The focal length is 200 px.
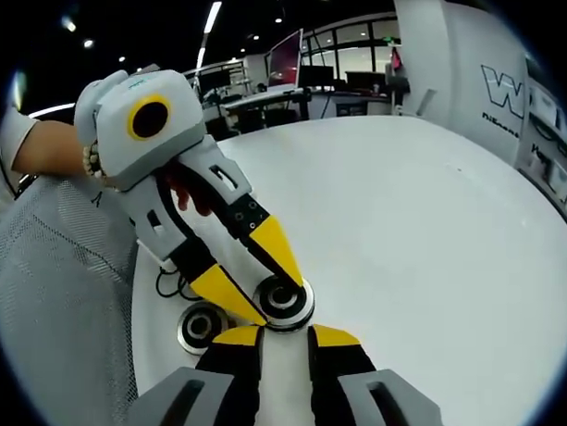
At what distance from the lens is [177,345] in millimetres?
109

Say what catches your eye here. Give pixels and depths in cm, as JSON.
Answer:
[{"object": "metal wheel", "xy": [284, 303], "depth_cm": 11.7}]

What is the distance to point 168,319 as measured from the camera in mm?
129

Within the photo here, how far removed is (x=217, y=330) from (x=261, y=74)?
587.6 cm

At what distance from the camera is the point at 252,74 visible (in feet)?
14.39

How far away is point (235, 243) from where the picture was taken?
0.636 ft

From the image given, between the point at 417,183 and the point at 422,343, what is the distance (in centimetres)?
24.2

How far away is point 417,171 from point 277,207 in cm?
26.1

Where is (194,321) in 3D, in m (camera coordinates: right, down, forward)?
(-0.062, 0.074, 0.109)

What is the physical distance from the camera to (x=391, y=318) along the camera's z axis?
11.3 cm

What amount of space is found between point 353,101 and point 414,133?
5.360 ft

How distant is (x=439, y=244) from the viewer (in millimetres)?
157

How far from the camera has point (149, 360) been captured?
0.312 ft

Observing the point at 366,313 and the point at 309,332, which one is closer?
the point at 309,332

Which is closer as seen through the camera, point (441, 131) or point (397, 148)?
point (397, 148)

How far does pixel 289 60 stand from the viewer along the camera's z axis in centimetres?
54.9

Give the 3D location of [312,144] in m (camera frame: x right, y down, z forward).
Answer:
(0.063, -0.154, 0.412)

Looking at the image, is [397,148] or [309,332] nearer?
[309,332]
